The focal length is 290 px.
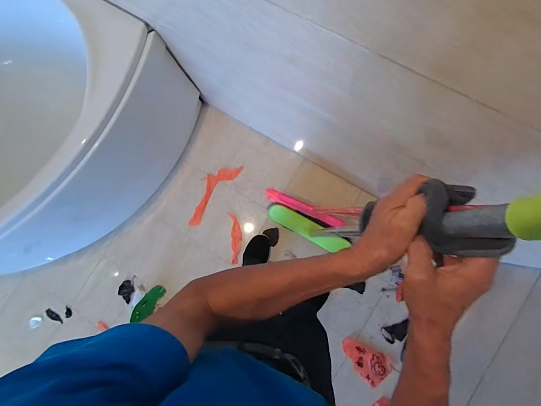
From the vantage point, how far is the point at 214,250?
131.1 centimetres

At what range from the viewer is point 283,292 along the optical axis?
33.2 centimetres

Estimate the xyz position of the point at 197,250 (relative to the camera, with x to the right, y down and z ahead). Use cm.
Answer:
(-33.5, 21.9, 131.2)

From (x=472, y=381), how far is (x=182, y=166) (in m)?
1.380

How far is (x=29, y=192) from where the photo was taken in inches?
32.02

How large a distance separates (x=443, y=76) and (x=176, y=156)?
1.173 meters

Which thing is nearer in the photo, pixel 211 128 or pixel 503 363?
pixel 503 363

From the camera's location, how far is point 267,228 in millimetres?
1311

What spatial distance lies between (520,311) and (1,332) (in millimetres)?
1956

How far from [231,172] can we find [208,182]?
117 mm

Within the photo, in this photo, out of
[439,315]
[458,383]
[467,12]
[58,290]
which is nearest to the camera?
[439,315]

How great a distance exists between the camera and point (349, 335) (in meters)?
1.194

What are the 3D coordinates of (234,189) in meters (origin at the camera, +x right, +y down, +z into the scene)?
(-0.172, -0.066, 1.363)

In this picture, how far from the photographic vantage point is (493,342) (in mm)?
944

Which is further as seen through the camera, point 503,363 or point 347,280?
point 503,363

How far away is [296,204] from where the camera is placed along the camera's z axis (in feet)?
3.690

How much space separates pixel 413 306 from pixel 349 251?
8.1 cm

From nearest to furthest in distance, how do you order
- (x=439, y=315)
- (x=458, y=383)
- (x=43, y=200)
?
(x=439, y=315) < (x=43, y=200) < (x=458, y=383)

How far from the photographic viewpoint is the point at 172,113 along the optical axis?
1.190 m

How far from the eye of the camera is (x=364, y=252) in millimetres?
311

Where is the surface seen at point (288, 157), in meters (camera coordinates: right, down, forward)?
(0.086, -0.213, 1.349)

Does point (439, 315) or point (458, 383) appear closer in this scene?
point (439, 315)

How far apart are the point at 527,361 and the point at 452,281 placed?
0.860 m
